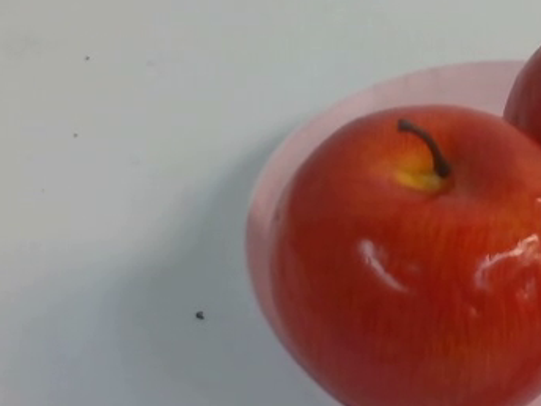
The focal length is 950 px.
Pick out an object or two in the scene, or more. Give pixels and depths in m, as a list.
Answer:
- apples (433, 263): 0.200 m

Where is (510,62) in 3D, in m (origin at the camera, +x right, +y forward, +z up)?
(0.087, 0.344, 0.051)

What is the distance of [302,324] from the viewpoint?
0.222 meters

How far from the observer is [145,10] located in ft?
1.399

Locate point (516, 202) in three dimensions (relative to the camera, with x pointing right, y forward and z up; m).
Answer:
(0.054, 0.207, 0.000)

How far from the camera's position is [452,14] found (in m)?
0.413

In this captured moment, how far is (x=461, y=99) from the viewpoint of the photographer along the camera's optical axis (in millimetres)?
341

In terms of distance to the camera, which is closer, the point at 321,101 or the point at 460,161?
the point at 460,161

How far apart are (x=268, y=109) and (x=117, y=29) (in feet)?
0.294

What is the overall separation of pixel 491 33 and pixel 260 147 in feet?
0.400

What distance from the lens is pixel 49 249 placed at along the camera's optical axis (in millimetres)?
312

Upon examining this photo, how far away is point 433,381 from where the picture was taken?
20.7 cm

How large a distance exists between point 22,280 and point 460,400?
5.95 inches

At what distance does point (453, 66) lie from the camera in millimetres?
341

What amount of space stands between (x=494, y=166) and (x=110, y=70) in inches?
8.49

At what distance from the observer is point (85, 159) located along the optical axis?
34.7cm

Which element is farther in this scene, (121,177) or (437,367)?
(121,177)

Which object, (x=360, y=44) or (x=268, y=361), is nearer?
(x=268, y=361)
